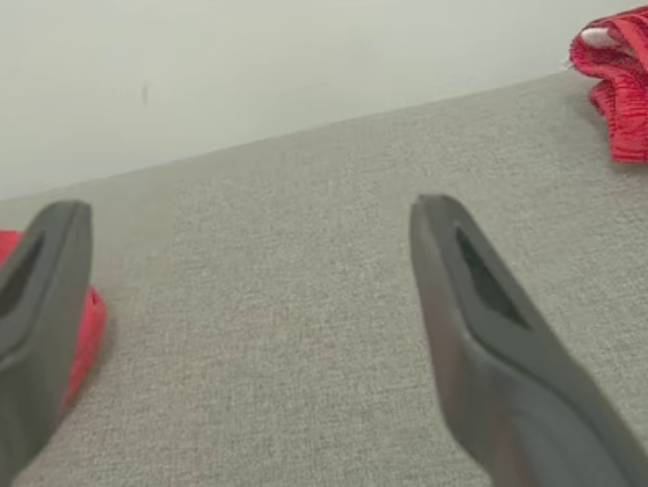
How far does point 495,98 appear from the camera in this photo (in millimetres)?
469

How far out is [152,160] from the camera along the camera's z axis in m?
0.66

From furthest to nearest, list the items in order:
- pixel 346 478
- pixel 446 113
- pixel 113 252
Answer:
1. pixel 446 113
2. pixel 113 252
3. pixel 346 478

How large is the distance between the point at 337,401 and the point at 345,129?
9.09 inches

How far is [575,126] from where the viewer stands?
406 millimetres

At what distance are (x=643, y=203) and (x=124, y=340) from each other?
220mm

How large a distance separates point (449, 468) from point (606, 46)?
0.24 metres

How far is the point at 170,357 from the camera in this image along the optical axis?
308 millimetres

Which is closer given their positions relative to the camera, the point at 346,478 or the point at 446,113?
the point at 346,478

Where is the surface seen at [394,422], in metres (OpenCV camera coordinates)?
(0.023, 0.057, 0.262)

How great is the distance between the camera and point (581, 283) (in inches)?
11.77

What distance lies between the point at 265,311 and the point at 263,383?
0.134 feet

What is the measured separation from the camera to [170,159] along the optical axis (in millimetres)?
659

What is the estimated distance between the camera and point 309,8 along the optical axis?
0.61 m

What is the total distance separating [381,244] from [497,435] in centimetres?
26.4

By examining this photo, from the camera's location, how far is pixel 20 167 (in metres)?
0.66

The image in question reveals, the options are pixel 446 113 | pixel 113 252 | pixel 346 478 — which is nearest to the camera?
pixel 346 478

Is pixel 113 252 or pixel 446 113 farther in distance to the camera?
pixel 446 113

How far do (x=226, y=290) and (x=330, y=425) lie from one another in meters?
0.09

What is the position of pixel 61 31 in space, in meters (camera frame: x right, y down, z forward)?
(-0.205, -0.166, 0.606)

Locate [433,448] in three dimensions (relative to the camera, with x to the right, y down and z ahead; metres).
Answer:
(0.034, 0.063, 0.251)

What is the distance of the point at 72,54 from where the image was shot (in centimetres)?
61.5
